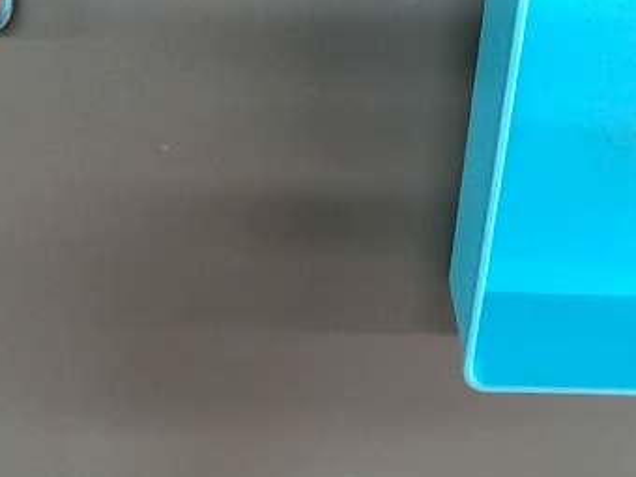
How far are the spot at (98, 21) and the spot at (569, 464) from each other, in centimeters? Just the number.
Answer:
45.1
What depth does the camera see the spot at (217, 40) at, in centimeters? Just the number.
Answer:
41.7
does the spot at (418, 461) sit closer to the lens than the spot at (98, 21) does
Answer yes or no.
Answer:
No
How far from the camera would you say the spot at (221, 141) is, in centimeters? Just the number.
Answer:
44.2
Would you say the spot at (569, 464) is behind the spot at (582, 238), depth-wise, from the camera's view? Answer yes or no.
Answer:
Yes
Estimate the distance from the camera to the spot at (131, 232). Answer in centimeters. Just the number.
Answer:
46.5
